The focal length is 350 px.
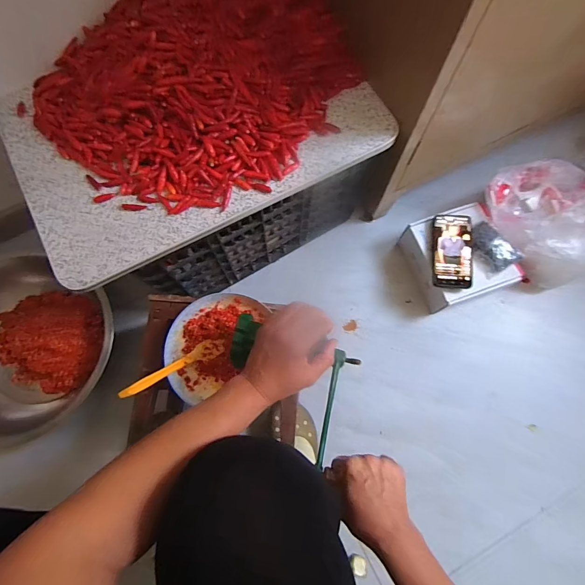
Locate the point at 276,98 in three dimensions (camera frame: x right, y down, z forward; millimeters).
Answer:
(-25, -314, 571)

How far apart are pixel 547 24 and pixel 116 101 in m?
0.856

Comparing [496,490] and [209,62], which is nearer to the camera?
[209,62]

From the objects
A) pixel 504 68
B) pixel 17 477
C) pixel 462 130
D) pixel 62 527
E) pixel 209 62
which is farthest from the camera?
pixel 462 130

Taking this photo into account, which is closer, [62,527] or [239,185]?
[62,527]

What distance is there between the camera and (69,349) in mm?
753

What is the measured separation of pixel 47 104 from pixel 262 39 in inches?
14.90

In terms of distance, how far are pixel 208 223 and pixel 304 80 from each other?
11.44 inches

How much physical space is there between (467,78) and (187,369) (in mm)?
947

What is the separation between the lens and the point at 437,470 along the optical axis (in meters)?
0.765

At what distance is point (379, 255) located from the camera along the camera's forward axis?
846 mm

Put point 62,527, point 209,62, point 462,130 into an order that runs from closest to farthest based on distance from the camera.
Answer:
point 62,527
point 209,62
point 462,130

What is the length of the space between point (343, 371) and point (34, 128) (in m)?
0.741

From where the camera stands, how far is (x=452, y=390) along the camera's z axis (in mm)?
811

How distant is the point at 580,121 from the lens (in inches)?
41.83

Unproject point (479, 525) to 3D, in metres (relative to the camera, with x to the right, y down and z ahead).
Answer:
(0.391, 0.487, 0.737)

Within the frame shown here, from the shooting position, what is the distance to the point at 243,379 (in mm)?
436

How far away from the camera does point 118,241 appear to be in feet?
1.772

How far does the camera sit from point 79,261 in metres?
0.532

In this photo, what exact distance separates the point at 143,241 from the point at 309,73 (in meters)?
0.388

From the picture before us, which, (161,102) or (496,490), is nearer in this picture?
(161,102)

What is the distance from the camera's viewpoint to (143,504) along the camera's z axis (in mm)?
311

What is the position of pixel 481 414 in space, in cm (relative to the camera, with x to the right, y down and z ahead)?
(43.0, 27.7, 80.2)
